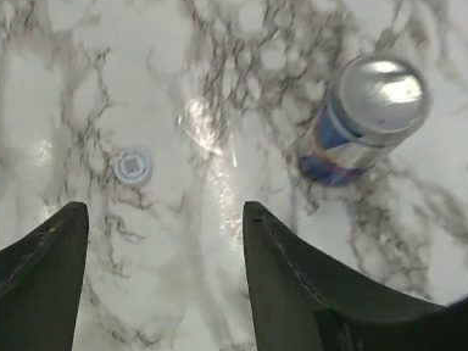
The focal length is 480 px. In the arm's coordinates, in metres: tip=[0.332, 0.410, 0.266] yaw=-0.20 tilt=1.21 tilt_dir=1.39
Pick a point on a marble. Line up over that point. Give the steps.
Marble: at (78, 7)
Spot straight below the gripper: (185, 277)
Error right in the picture ≈ -0.097 m
Error up in the picture ≈ 0.243 m
Picture right, in the arm's axes = (cos(yaw), sin(yaw)) = (cos(-0.20), sin(-0.20)) = (0.980, -0.199)
Picture up, in the arm's axes = (-sin(yaw), cos(yaw)) = (0.199, 0.980)
Move = error right · picture right + error up · picture up = -0.097 · (0.980, -0.199) + 0.243 · (0.199, 0.980) = (-0.047, 0.257) m
Target = tip + move = (0.332, 0.410) + (-0.047, 0.257) = (0.285, 0.667) m
Distance to move = √((-0.047)² + 0.257²) = 0.261 m
Lined up before moving (within 0.02 m)? 0.261 ≥ 0.02, so no
